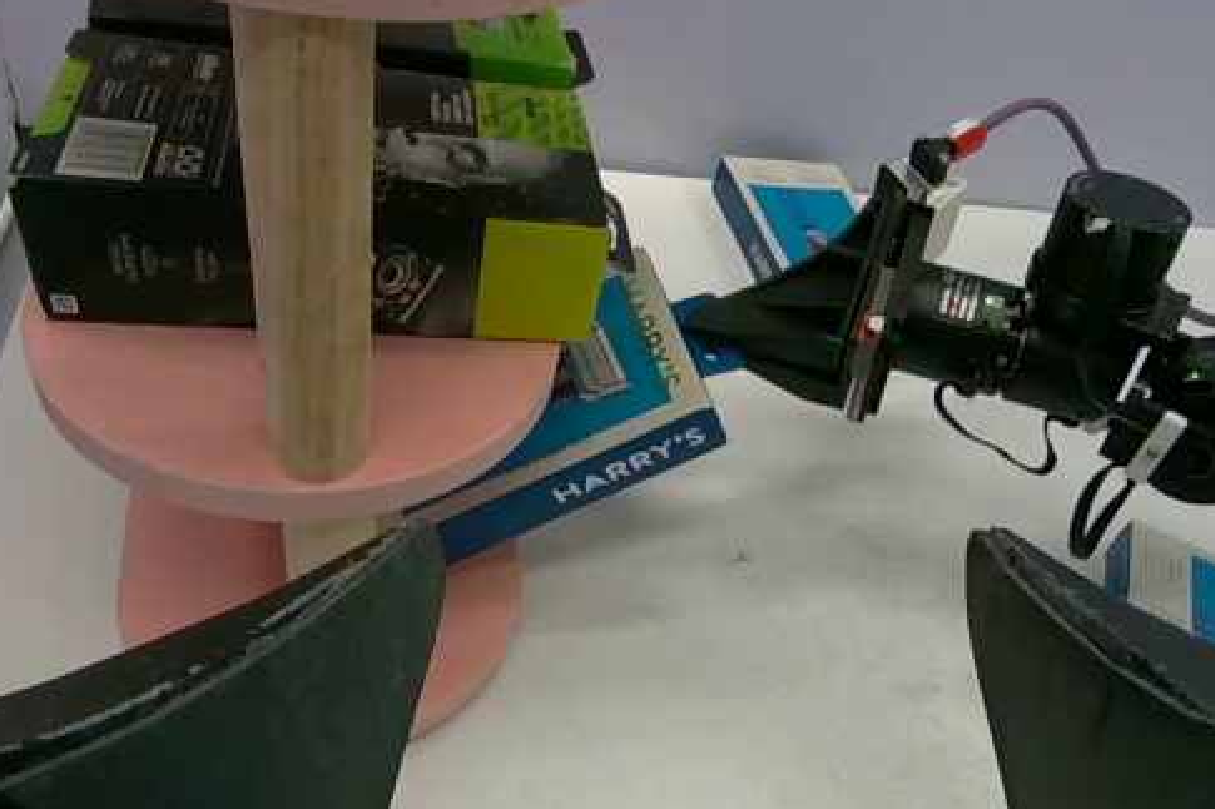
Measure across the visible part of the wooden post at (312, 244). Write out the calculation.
Real span ≈ 2.8 cm
Opposite edges: (251, 244), (369, 244)
Span in the image = 369 − 251 = 118 px
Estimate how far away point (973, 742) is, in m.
0.530
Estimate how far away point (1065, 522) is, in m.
0.675
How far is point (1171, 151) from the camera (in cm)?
98.4
